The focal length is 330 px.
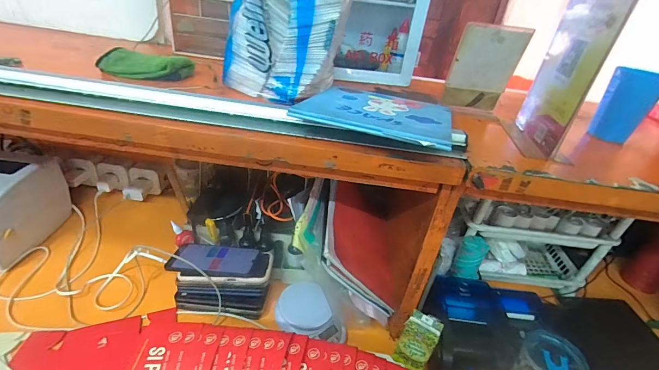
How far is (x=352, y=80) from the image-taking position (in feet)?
2.244

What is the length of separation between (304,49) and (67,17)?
0.661 meters

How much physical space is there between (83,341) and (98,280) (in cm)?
14.1

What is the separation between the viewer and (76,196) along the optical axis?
0.859 m

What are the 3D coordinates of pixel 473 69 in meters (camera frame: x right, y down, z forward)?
(0.233, -0.187, 0.536)

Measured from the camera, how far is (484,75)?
0.544m

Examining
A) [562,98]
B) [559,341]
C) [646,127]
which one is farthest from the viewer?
[646,127]

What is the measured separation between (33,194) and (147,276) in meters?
0.301

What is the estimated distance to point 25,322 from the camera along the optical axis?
1.947 feet

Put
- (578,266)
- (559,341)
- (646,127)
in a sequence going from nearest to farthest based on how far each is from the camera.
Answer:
(559,341) → (646,127) → (578,266)

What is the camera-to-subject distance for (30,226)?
27.53 inches

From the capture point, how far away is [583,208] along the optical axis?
449mm

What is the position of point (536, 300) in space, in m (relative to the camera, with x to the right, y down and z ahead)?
(0.430, 0.241, 0.686)

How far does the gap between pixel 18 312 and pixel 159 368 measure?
1.323 ft

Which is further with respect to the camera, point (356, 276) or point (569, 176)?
point (569, 176)

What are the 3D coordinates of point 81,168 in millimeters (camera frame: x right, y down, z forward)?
(-667, -43, 886)

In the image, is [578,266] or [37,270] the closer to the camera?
[37,270]

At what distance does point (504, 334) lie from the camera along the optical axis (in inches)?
24.37

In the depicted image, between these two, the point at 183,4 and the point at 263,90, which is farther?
the point at 183,4

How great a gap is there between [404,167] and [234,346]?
0.334 meters

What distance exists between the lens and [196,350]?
0.443 metres

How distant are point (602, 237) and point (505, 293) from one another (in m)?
0.257

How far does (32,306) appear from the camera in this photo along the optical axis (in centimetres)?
61.7
